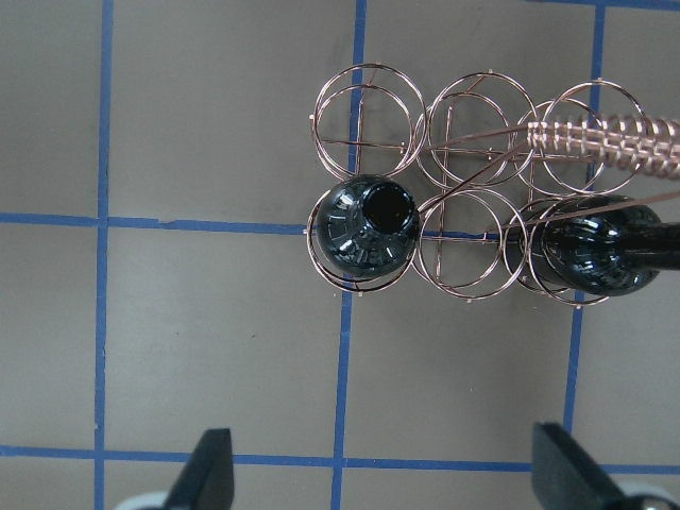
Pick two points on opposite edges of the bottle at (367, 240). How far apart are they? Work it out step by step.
Physical size ~ 6.7 cm
Endpoints: (367, 175), (367, 276)
Apparent size = 276 - 175 = 101 px
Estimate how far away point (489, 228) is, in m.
0.494
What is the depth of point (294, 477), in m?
0.509
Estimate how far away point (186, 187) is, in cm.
48.3
